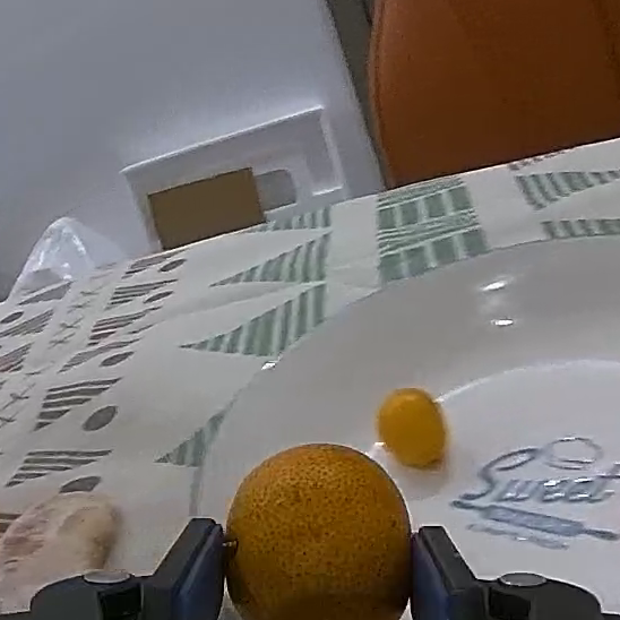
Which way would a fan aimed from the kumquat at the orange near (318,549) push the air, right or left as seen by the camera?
Left.

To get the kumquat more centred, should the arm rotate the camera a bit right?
Yes.

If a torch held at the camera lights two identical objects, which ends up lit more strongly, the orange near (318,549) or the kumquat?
The orange.

